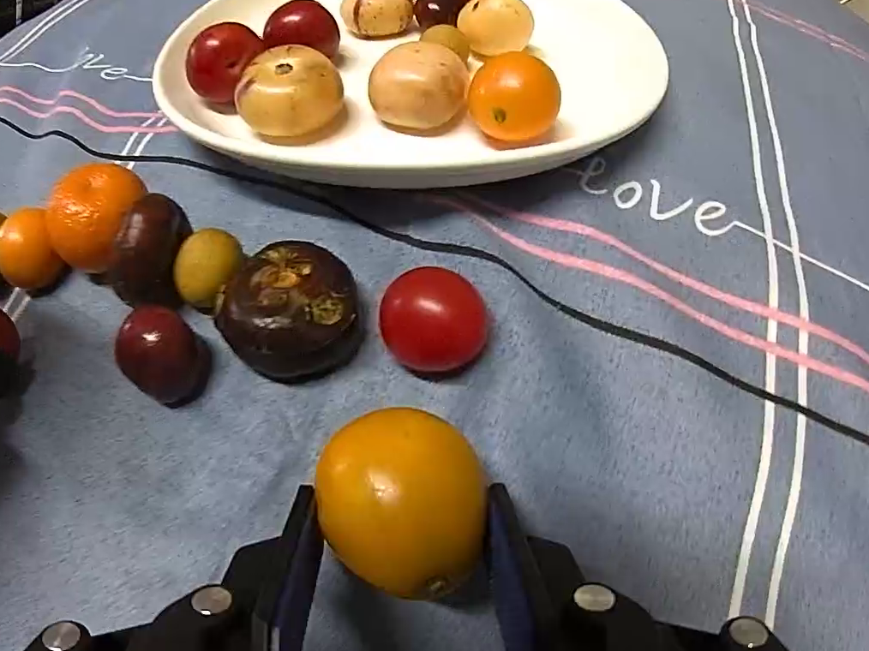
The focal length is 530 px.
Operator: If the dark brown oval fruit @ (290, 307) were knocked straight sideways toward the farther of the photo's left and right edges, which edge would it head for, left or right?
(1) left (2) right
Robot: 2
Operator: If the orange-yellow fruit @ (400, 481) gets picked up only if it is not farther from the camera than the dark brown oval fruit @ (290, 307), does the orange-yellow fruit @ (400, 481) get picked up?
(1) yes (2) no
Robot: 1
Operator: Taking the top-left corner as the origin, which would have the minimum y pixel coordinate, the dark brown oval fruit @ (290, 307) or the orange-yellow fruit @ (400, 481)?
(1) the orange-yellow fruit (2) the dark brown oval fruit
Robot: 2
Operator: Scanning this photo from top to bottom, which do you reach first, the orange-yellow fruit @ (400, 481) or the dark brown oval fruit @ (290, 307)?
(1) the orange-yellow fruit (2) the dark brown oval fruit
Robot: 2
